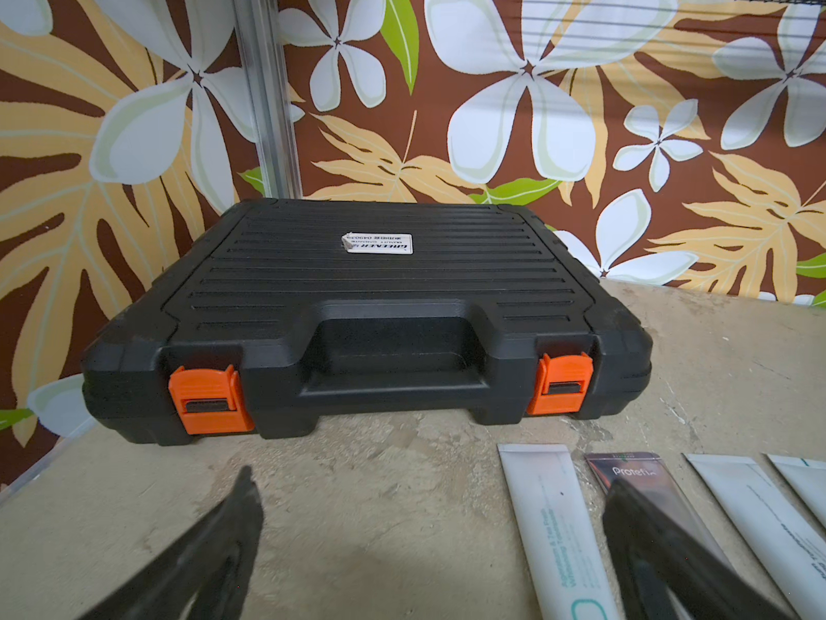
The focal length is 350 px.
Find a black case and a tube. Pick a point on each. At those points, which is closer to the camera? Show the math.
Black case: at (343, 332), depth ≈ 24.2 cm
Tube: at (545, 494), depth ≈ 21.1 cm
Comparison: 21.1 < 24.2
Closer: tube
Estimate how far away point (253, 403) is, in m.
0.21
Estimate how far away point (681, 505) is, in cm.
21.8
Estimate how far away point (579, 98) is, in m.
0.41
